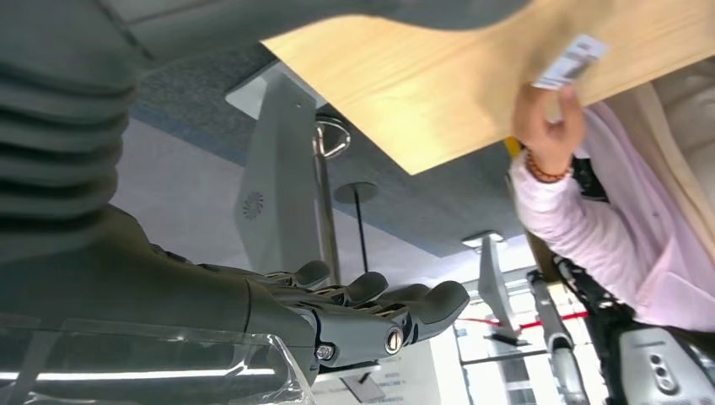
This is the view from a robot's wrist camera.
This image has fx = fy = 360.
* **depth reading for point x=383, y=100 (meters):** 0.4
* **range point x=503, y=169 to point x=434, y=176 (meters):** 0.4
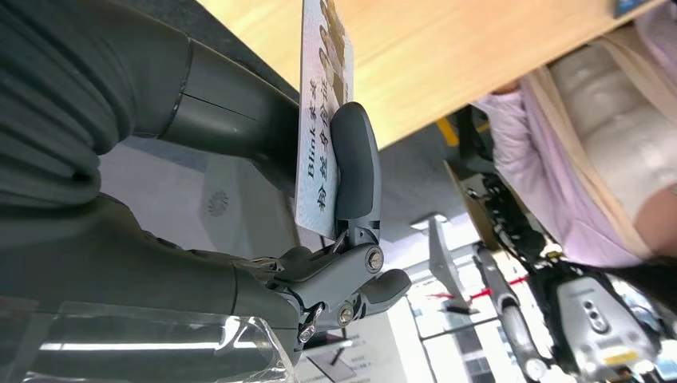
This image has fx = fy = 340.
* **depth reading for point x=642, y=104 (meters):** 0.6
* **range point x=518, y=104 to point x=613, y=42 (meters):** 0.2
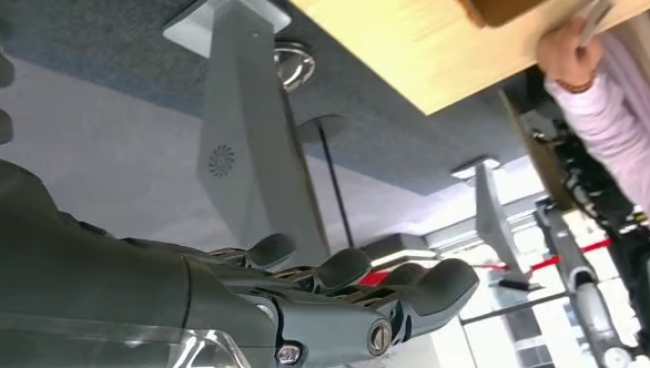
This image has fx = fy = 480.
* **depth reading for point x=385, y=239 (meters):** 5.5
* **range point x=195, y=85 to point x=385, y=239 (meters):** 4.0
